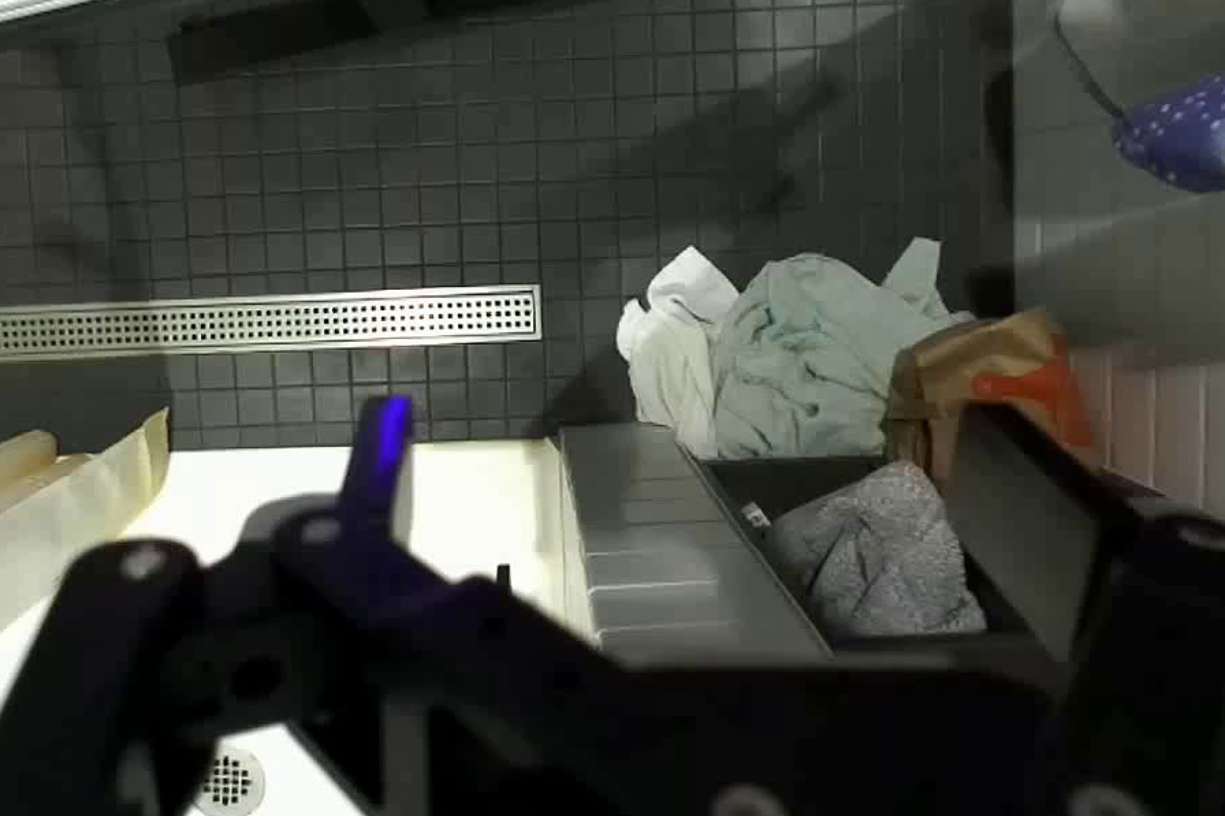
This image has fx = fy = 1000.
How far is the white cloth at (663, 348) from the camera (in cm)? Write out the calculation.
Real span ≈ 12.1 cm
Edge pixels: (617, 342), (709, 354)
Span in pixels = sqrt((709 - 617)^2 + (354 - 342)^2) = 93 px
Distance from the camera = focal length * real span / span in pixels = 1000 * 12.1 / 93 = 130.1 cm
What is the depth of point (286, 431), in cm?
137.8
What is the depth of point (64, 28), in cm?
52.9
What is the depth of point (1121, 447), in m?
1.088
